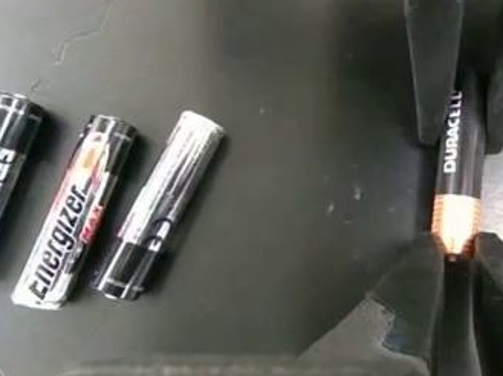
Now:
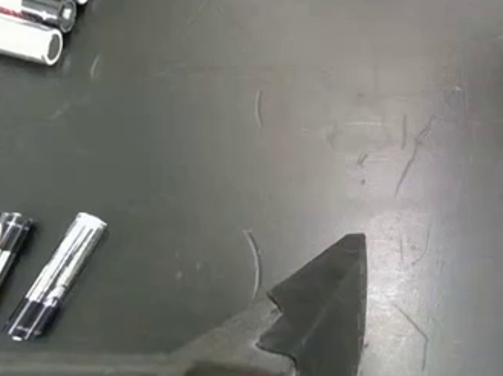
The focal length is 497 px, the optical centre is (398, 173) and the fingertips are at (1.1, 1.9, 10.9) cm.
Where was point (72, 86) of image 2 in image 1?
out of view
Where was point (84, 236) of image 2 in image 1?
[193, 146]
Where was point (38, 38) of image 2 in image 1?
out of view
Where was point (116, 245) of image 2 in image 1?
[241, 160]
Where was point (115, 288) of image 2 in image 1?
[242, 225]
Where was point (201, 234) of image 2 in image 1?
[357, 145]
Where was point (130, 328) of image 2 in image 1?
[265, 285]
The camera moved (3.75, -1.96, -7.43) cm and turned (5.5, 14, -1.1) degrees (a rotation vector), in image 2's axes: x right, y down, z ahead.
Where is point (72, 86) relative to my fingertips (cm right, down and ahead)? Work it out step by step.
Same point in image 1: out of view, so can't triangulate
Depth by eye ≈ 19.4 cm
Right of the camera ≈ -12.9 cm
Down from the camera ≈ -3.4 cm
Offset = (right, down, depth) - fingertips = (-12.9, -3.4, 19.4) - (1.1, 1.9, 10.9) = (-14.0, -5.3, 8.5) cm
If I closed now, would that point be between the fingertips? no
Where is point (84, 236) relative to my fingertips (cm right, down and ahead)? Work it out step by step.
Same point in image 1: (193, 146)
Lens distortion: small
Without the rotation = (193, 146) rotated by (-5.5, -14, 1.1) degrees = (32, 188)
Shift in x = 32 - 84 = -52 px
Pixels from centre = 32 - 398 = -366 px
Depth = (focal length × move right - pixels from centre × move ahead) / shift = (497 × 3.75 - (-366) × (-7.43)) / (-52) = (1863.75 - 2719.38) / (-52) = -855.63 / (-52) = 16.5 cm
Right of the camera = (x - centre x) × depth / focal length = (84 - 398) × 16.5 / 497 = -10.4 cm
Down from the camera = (y - centre y) × depth / focal length = (236 - 173) × 16.5 / 497 = 2.1 cm
Offset = (right, down, depth) - fingertips = (-10.4, 2.1, 16.5) - (1.1, 1.9, 10.9) = (-11.5, 0.2, 5.6) cm
If I closed now, would that point be between the fingertips? no
